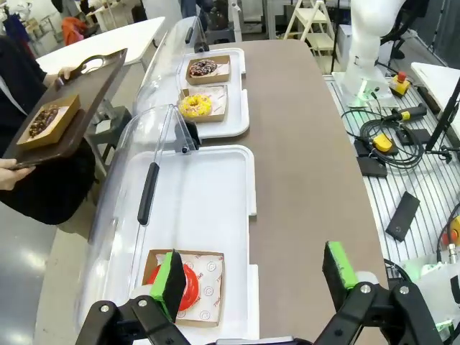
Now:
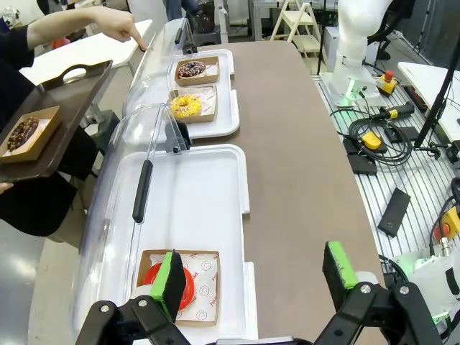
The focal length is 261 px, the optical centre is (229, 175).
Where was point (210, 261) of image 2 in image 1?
[215, 262]
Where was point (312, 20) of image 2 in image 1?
[326, 18]
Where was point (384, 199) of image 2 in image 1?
[393, 202]
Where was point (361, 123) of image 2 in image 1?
[373, 125]
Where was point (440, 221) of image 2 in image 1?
[449, 227]
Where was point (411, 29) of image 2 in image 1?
[425, 28]
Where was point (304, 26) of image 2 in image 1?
[318, 24]
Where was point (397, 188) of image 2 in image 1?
[406, 192]
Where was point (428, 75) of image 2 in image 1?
[441, 77]
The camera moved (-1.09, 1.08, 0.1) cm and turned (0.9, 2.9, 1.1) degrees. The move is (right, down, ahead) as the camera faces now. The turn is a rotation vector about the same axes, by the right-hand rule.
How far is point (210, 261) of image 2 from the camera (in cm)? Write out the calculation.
In image 1: (215, 262)
Lens distortion: small
Corrected for the turn = (215, 262) rotated by (-0.9, -2.9, -1.1) degrees = (203, 267)
Disparity in x = 203 - 210 = -7 px, too small to triangulate
Depth ≈ 45.4 cm
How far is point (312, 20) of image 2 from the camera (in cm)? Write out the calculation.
In image 1: (326, 18)
Lens distortion: too large to triangulate
Depth ≈ 173.5 cm
